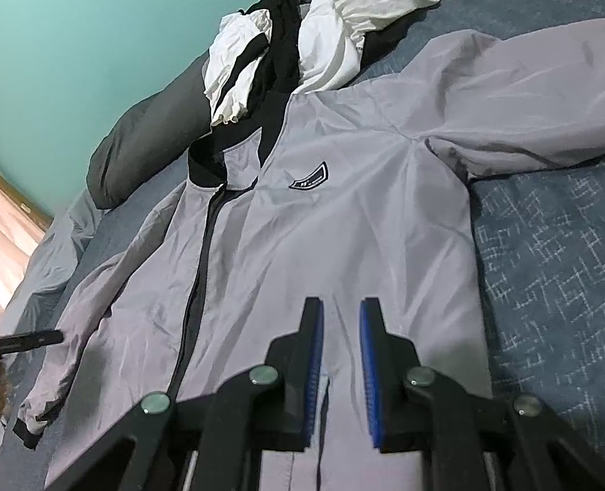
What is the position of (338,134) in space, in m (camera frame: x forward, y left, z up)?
(0.333, -0.035, 0.109)

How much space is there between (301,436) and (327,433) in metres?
0.107

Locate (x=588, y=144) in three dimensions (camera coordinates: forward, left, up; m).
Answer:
(0.142, -0.159, 0.055)

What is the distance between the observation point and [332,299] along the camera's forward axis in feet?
0.706

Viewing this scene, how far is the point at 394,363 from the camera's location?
0.277 ft

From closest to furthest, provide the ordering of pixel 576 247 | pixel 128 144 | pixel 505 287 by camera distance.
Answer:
pixel 576 247 → pixel 505 287 → pixel 128 144

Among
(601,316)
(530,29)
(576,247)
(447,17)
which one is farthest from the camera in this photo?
(447,17)

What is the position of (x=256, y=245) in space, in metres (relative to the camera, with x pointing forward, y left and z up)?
(0.314, 0.042, -0.001)

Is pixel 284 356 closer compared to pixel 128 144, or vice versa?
pixel 284 356

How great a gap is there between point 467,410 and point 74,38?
5.327ft

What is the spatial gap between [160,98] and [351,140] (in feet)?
2.985

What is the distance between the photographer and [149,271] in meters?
0.440

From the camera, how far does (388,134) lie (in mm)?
273

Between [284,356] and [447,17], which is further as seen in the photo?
[447,17]

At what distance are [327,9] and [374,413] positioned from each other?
25.46 inches

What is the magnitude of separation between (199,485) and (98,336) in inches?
18.40

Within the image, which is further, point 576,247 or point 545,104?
point 545,104

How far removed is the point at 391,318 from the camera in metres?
0.181

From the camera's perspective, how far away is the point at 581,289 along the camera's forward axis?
0.122 metres

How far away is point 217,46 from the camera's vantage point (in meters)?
0.730

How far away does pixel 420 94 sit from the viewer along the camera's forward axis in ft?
0.896

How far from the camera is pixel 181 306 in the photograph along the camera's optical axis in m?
0.351

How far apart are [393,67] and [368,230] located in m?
0.312
